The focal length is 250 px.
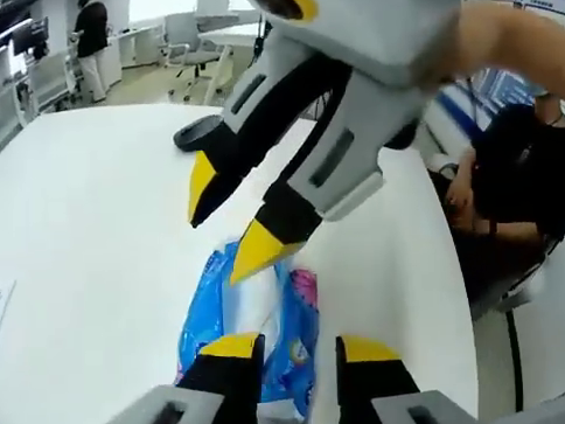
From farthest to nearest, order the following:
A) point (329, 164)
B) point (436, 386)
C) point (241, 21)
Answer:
point (241, 21) > point (436, 386) > point (329, 164)

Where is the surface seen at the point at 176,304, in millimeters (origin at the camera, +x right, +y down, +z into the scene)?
(-97, 82, 198)

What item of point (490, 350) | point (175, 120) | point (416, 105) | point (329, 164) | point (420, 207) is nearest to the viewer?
point (416, 105)

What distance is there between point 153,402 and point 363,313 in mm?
200

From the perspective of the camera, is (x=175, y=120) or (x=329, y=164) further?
(x=175, y=120)

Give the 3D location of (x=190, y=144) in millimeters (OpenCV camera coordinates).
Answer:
(-139, -102, 343)

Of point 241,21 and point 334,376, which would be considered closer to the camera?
point 334,376

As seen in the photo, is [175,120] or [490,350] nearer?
[175,120]

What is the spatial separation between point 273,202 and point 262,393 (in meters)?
0.11

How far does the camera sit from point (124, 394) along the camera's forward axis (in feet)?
0.43

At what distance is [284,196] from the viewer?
110mm

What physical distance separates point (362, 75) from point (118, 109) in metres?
0.60

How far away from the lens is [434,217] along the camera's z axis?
311 millimetres

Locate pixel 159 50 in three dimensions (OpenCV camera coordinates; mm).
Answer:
(-2011, -2568, 2942)

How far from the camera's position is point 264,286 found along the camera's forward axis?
0.522 feet

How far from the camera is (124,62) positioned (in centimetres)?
282.0

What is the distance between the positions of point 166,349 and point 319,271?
163 mm

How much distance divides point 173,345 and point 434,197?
15.88 inches

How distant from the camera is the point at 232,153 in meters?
0.12

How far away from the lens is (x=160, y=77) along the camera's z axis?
2691 millimetres

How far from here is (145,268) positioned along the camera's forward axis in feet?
0.71

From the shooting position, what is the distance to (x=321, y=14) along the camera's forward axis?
0.06 m

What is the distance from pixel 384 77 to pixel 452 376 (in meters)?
0.26
